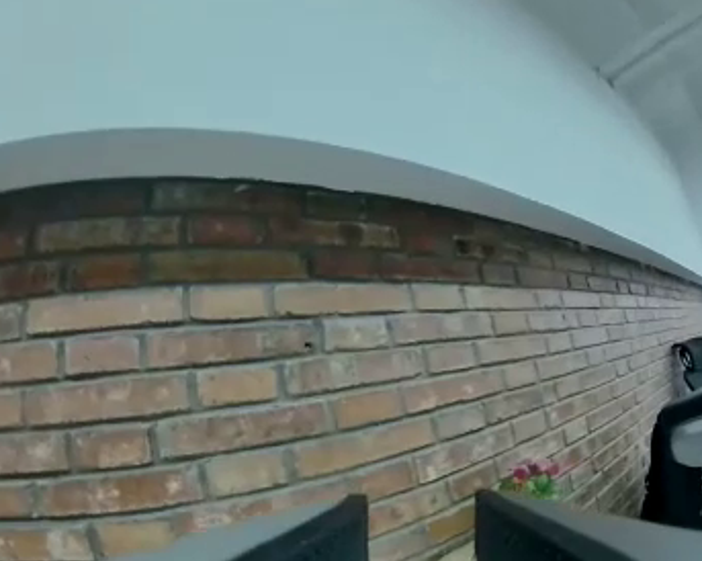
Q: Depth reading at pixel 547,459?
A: Approximately 513mm.
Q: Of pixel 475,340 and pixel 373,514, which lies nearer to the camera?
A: Pixel 373,514 is nearer the lens.
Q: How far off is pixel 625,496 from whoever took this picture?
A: It's roughly 558mm from the lens.
